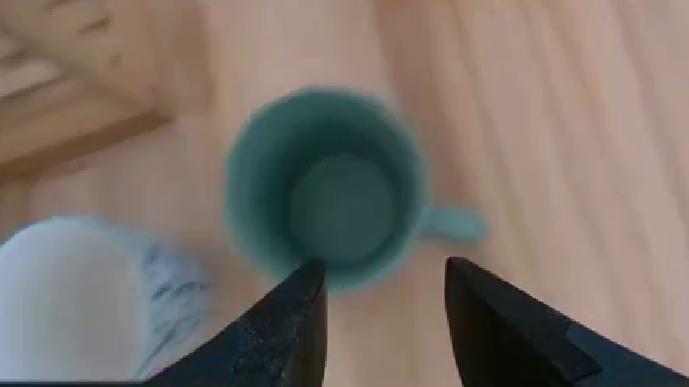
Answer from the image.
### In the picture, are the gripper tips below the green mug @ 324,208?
Yes.

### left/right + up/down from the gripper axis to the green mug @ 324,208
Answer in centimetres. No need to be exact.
The sideways and vertical offset from the gripper's axis to the green mug @ 324,208 is 2 cm to the left and 6 cm down.

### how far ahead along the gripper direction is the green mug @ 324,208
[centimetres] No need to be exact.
The forward offset of the green mug @ 324,208 from the gripper's fingertips along the gripper's pointing direction is 18 cm.

